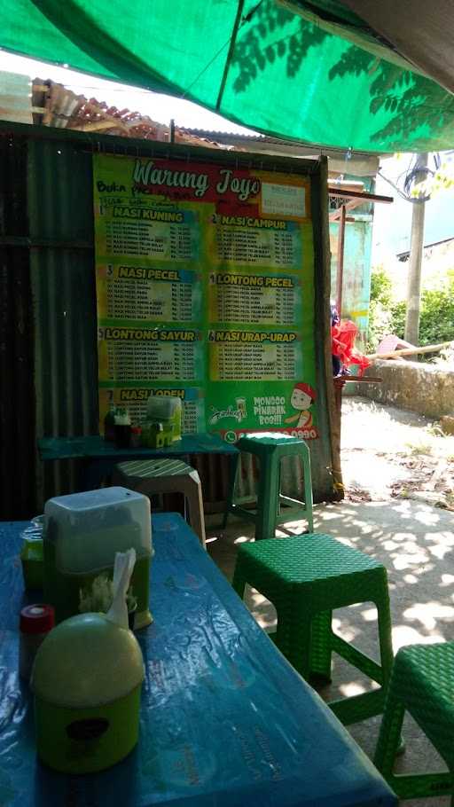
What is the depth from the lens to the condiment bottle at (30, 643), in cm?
112.1
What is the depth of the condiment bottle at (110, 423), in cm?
359.4
